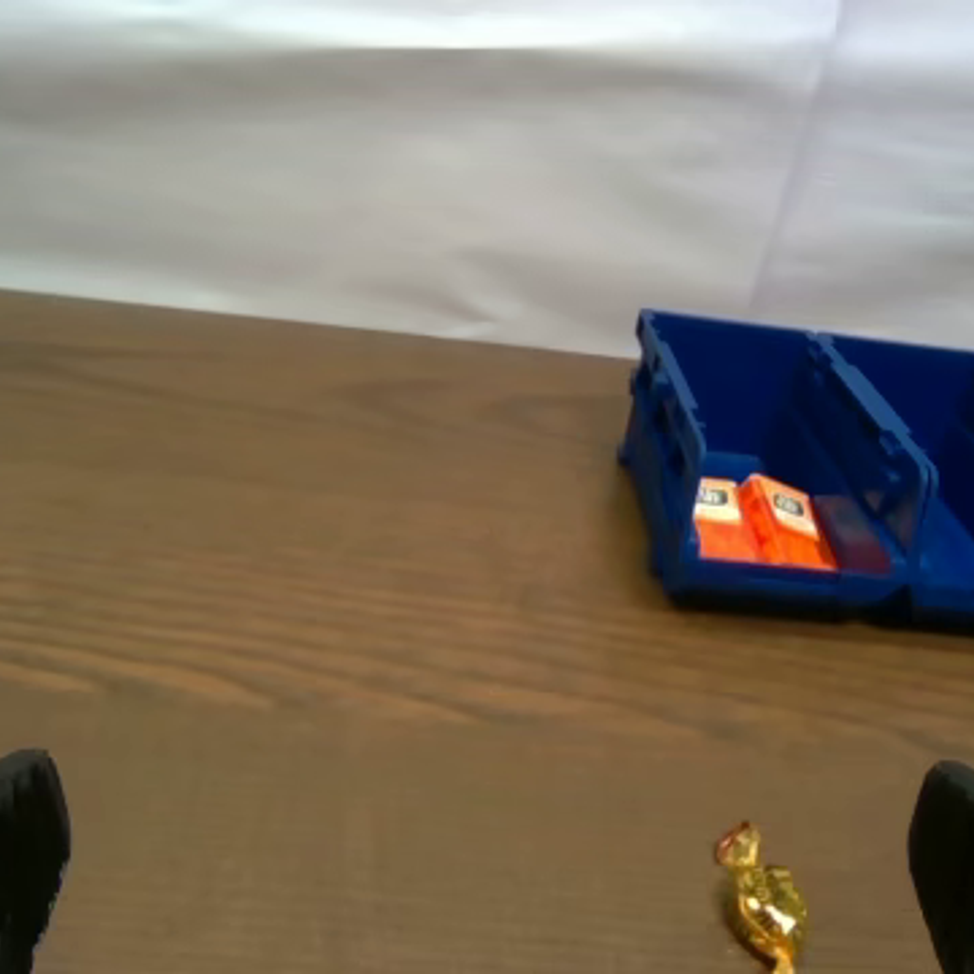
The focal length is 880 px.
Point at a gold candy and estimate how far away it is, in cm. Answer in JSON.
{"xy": [764, 902], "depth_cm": 26.4}
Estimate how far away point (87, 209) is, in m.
0.565
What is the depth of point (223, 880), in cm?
25.7
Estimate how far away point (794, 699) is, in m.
0.352
